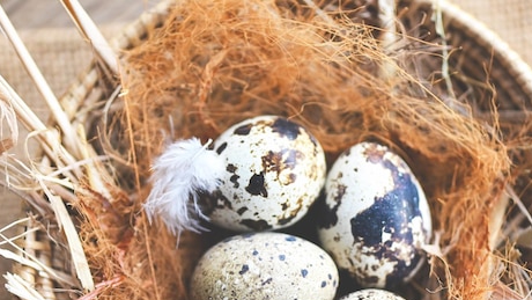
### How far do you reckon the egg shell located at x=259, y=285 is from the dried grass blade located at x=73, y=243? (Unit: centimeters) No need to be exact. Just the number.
4

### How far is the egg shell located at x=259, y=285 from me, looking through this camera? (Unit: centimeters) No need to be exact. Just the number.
23

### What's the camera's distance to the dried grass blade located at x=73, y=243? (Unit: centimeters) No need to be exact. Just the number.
23

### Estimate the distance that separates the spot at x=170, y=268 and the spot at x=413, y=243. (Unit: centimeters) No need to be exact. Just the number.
6

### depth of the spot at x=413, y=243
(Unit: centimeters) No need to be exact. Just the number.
24

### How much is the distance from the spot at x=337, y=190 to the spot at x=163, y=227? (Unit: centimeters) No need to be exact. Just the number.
4

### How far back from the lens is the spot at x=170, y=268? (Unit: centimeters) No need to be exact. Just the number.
25

